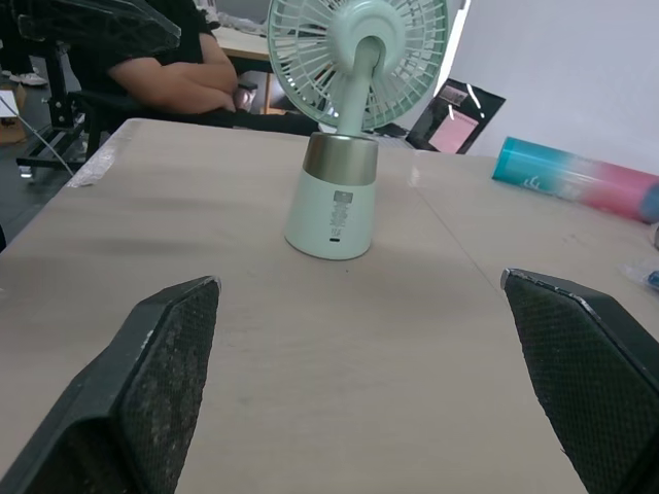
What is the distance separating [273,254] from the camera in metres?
0.332

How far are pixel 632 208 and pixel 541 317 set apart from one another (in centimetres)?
58.9

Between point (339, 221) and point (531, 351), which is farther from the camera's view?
point (339, 221)

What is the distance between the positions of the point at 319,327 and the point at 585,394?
20.2 centimetres

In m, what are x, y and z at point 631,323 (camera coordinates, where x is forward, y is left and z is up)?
(0.067, -0.051, -0.012)

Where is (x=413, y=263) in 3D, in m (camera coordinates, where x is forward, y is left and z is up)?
(0.352, -0.072, -0.009)

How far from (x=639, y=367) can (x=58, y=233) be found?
1.187 ft

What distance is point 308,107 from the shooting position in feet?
1.022

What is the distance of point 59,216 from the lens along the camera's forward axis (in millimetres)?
331

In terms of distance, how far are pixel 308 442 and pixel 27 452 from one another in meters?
0.158

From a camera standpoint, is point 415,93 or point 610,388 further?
point 415,93

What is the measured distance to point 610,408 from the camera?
6.5 cm

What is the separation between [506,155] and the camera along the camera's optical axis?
1.872ft

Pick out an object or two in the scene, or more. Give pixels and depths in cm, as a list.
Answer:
- seated person (176, 72): 97.9 cm

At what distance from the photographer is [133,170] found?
1.403 ft

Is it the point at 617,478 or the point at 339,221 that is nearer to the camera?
the point at 617,478

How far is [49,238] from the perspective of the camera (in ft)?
0.996

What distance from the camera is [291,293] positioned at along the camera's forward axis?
29.1 centimetres
